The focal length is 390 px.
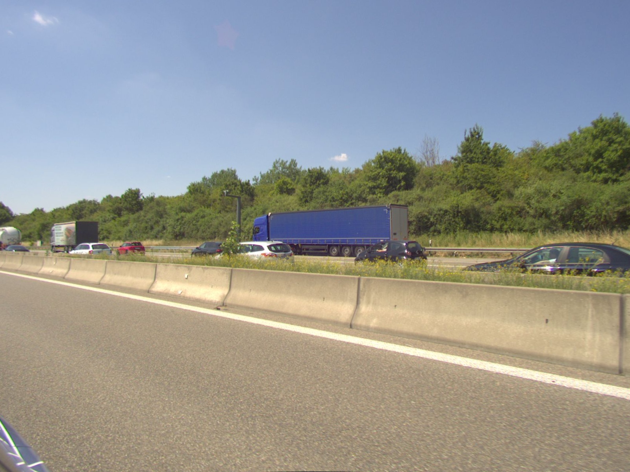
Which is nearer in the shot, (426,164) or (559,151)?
(559,151)

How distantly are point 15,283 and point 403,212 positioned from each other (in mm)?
24173

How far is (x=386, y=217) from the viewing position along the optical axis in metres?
29.2

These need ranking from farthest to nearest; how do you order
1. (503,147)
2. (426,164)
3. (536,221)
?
(426,164) → (503,147) → (536,221)

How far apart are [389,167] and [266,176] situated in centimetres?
3760

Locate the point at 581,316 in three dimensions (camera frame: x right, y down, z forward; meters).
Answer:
(3.03, 0.89, 4.46)

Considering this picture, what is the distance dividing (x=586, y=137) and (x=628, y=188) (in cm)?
942

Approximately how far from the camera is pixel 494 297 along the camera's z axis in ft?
16.8

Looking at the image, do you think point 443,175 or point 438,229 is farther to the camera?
point 443,175

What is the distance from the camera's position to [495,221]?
35.1m

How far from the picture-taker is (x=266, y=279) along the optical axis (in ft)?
26.3

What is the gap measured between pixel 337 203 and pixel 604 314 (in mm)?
44304

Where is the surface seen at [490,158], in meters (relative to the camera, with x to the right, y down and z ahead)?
(17.95, -7.75, 40.14)

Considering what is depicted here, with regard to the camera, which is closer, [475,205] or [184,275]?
[184,275]

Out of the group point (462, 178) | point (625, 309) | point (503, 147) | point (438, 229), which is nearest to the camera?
point (625, 309)

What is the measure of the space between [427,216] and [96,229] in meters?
39.9

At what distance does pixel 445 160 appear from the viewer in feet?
164

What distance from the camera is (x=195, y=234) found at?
64427 millimetres

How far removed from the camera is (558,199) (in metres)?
31.8

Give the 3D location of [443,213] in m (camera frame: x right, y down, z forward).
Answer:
(12.45, -2.14, 38.15)

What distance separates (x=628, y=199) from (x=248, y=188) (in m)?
49.1

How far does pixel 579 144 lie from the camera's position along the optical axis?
36.8 m

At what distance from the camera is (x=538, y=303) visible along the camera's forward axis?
4.78 m
